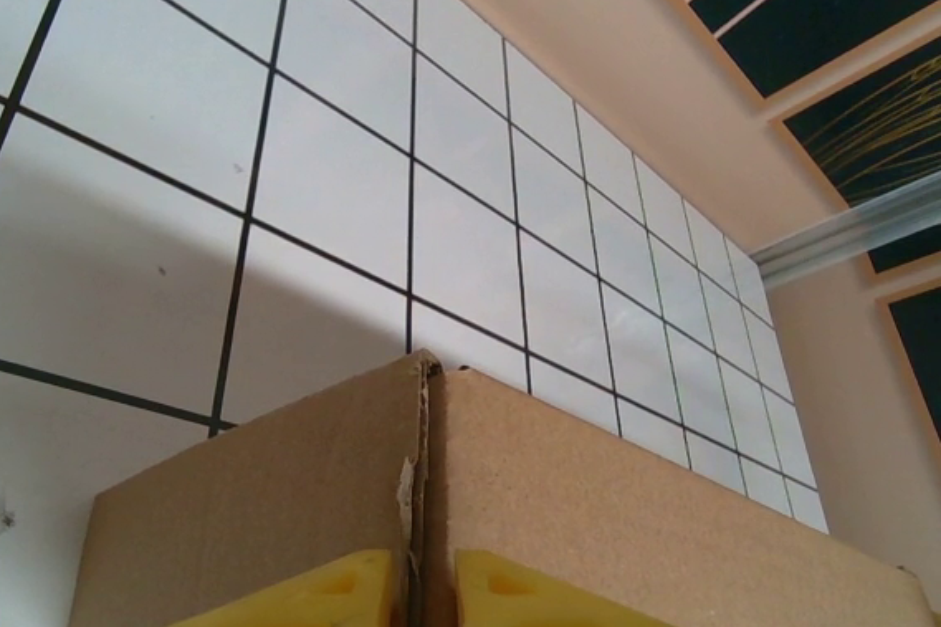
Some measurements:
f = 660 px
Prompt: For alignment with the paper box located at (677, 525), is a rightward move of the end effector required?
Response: yes

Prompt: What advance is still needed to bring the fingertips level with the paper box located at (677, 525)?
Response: 4.4cm

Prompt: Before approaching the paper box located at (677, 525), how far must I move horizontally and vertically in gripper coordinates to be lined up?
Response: 5.8cm to the right, 2.8cm down

